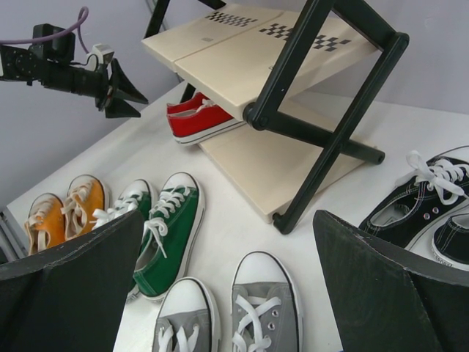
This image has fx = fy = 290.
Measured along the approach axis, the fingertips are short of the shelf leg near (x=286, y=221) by 15.2 centimeters.
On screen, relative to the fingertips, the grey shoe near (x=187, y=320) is lower.
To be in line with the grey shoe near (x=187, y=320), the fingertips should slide 5.3 centimeters left.
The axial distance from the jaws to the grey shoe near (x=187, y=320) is 1.1 centimeters.
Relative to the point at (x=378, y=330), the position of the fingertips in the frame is higher.
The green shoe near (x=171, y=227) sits 32.9 centimeters from the gripper's fingertips.
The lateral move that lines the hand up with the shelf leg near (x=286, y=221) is 8.4 centimeters right.
